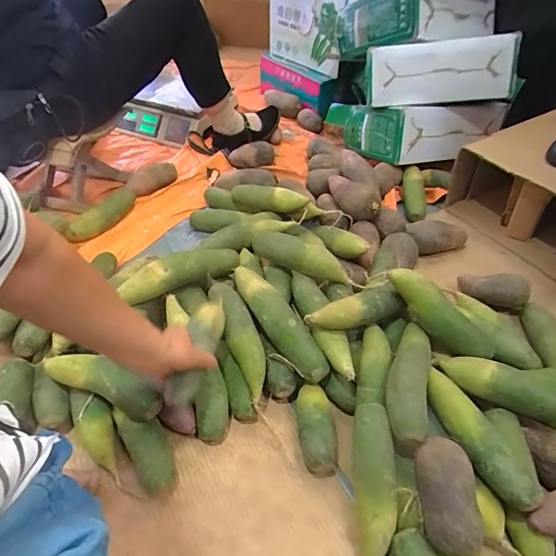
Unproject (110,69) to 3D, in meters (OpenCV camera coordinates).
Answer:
(-0.370, -0.462, 0.913)

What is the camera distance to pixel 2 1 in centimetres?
79.8

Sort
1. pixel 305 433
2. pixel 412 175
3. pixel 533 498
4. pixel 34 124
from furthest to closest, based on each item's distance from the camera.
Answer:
pixel 412 175, pixel 34 124, pixel 305 433, pixel 533 498

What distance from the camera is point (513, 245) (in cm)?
99.9

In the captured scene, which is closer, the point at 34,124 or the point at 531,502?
the point at 531,502

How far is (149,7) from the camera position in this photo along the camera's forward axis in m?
1.182

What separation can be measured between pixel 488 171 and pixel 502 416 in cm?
61.0

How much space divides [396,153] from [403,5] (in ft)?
1.157

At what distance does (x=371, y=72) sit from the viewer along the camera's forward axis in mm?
1165

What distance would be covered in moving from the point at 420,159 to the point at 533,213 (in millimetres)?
322

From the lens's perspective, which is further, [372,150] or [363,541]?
[372,150]

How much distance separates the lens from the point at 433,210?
3.643 feet

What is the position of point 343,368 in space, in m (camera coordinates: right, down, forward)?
(0.102, 0.140, 0.637)

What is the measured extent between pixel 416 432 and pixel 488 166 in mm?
688

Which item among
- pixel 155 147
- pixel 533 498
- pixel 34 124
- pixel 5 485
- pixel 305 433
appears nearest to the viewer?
pixel 5 485

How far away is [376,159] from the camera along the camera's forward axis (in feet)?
3.822

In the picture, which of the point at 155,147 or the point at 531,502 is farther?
the point at 155,147

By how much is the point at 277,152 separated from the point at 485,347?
0.903 m

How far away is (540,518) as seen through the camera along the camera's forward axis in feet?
1.653

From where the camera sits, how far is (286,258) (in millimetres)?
756

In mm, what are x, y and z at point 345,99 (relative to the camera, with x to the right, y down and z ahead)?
(227, -595, 1377)

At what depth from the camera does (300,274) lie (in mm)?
763

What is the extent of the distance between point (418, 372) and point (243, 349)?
266 millimetres
